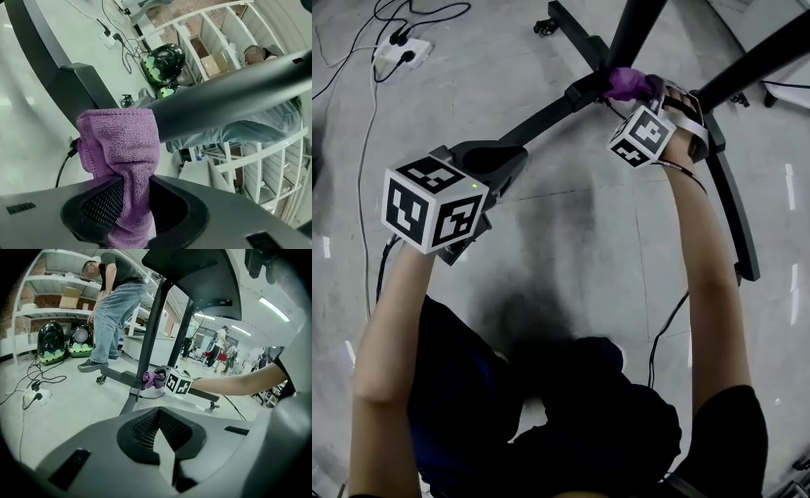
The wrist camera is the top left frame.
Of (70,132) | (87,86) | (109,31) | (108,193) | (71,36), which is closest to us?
(108,193)

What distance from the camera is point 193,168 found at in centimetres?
95.1

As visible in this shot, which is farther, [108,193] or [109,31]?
[109,31]

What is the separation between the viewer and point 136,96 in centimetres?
60.1

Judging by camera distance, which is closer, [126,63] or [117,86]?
[117,86]

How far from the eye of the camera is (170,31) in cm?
168.5

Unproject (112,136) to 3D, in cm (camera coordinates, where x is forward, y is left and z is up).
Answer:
(8.3, 3.7, -1.1)

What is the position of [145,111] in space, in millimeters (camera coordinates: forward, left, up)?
(94, 10, 12)

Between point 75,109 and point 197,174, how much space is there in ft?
3.259

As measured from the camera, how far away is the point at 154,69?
892 millimetres

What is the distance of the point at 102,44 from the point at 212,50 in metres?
1.708

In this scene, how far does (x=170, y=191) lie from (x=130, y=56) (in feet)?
3.084

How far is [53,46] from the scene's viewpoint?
0.236ft

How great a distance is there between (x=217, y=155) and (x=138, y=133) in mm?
1797

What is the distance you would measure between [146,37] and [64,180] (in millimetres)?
1730

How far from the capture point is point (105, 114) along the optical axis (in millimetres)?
82

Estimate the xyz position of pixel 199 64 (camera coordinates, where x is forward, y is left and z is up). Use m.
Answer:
(1.094, -0.520, 0.684)

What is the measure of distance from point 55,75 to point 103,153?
0.108m

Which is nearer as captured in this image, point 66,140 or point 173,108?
point 173,108

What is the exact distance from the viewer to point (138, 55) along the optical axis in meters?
0.994

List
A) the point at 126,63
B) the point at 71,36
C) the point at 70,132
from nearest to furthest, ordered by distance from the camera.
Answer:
the point at 70,132, the point at 71,36, the point at 126,63

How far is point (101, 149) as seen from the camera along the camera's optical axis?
0.092 m

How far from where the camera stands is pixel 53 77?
0.082m
